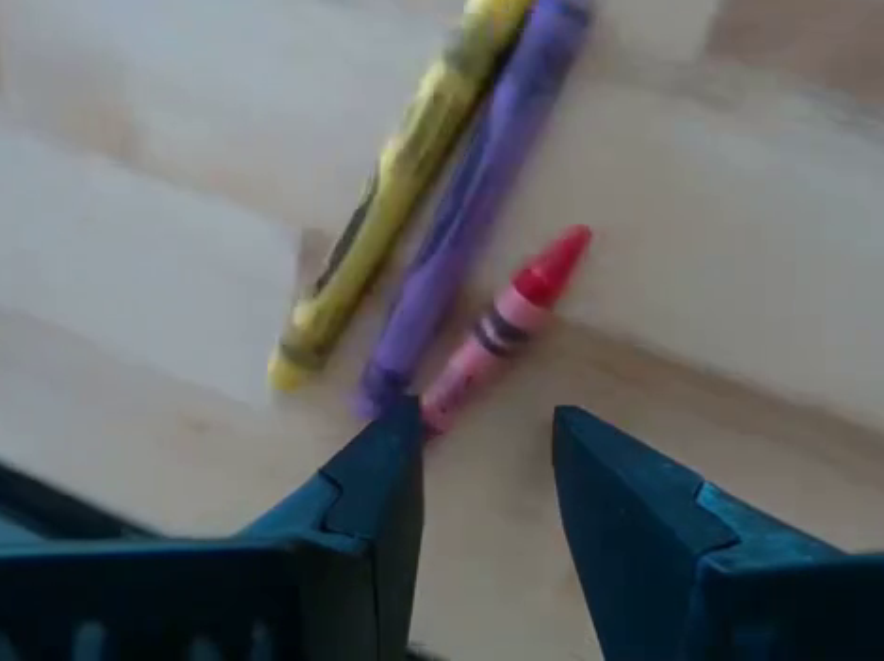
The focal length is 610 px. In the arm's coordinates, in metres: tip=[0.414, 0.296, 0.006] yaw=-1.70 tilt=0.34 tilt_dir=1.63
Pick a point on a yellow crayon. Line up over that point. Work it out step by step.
Yellow crayon: at (387, 191)
Where the gripper would land: (510, 409)
Gap right in the image ≈ -0.020 m
Gap up in the image ≈ 0.041 m
Image right, in the arm's axes = (cos(yaw), sin(yaw)) = (cos(-1.70), sin(-1.70)) = (-0.129, -0.992)
Image up, in the arm's axes = (-sin(yaw), cos(yaw)) = (0.992, -0.129)
Move = gap right * image right + gap up * image up = -0.020 * (-0.129, -0.992) + 0.041 * (0.992, -0.129) = (0.043, 0.015) m
New position = tip + move = (0.414, 0.296) + (0.043, 0.015) = (0.457, 0.311) m
Length of the move = sqrt(0.043^2 + 0.015^2) = 0.046 m
Lined up before moving (within 0.02 m)? 0.046 >= 0.02, so no
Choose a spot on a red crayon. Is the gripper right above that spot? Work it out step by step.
Red crayon: at (504, 326)
Where the gripper would land: (510, 409)
Gap right in the image ≈ -0.001 m
Gap up in the image ≈ 0.018 m
Image right, in the arm's axes = (cos(yaw), sin(yaw)) = (cos(-1.70), sin(-1.70)) = (-0.129, -0.992)
Image up, in the arm's axes = (-sin(yaw), cos(yaw)) = (0.992, -0.129)
Move = gap right * image right + gap up * image up = -0.001 * (-0.129, -0.992) + 0.018 * (0.992, -0.129) = (0.018, -0.001) m
New position = tip + move = (0.414, 0.296) + (0.018, -0.001) = (0.432, 0.295) m
Length of the move = sqrt(0.018^2 + (-0.001)^2) = 0.018 m
Lined up (within 0.02 m)? 0.018 < 0.02, so yes
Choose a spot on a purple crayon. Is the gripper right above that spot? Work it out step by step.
Purple crayon: at (472, 191)
Where the gripper would land: (510, 409)
Gap right in the image ≈ -0.006 m
Gap up in the image ≈ 0.042 m
Image right, in the arm's axes = (cos(yaw), sin(yaw)) = (cos(-1.70), sin(-1.70)) = (-0.129, -0.992)
Image up, in the arm's axes = (-sin(yaw), cos(yaw)) = (0.992, -0.129)
Move = gap right * image right + gap up * image up = -0.006 * (-0.129, -0.992) + 0.042 * (0.992, -0.129) = (0.042, 0.001) m
New position = tip + move = (0.414, 0.296) + (0.042, 0.001) = (0.456, 0.297) m
Length of the move = sqrt(0.042^2 + 0.001^2) = 0.042 m
Lined up (within 0.02 m)? 0.042 >= 0.02, so no
